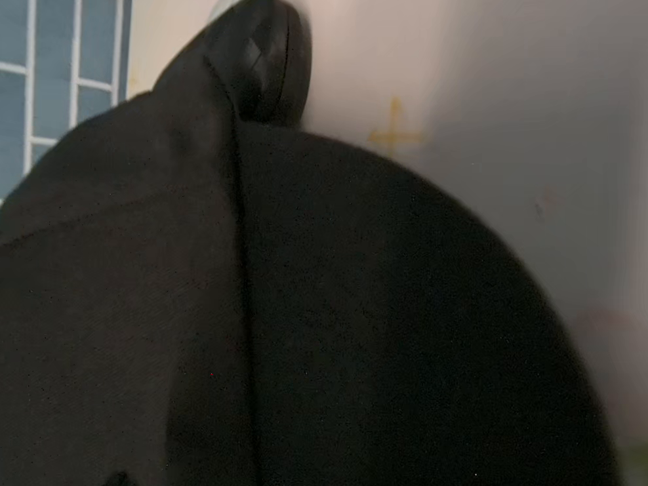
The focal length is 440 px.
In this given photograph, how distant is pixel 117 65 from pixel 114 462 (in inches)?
16.69

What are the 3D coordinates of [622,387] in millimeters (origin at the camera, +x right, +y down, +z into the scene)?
(68, 31, 112)

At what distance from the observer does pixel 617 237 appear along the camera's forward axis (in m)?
0.114

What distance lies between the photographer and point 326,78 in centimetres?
19.4

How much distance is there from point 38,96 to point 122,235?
0.382 meters

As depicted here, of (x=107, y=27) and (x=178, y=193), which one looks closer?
(x=178, y=193)

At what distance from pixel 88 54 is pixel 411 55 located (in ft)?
1.286

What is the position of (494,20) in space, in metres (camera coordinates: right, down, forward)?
(0.050, -0.062, 0.138)

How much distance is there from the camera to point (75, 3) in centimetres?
40.0

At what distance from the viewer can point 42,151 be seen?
0.418 m

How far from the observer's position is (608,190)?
116 mm

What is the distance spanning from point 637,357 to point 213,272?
0.103m

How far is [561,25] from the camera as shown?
0.124 metres

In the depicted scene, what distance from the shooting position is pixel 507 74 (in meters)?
0.134

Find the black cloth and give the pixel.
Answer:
[290, 336]

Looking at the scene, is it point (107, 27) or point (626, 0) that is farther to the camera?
point (107, 27)

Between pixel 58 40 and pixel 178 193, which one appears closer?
pixel 178 193

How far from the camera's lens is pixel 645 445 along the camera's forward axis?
0.108 meters
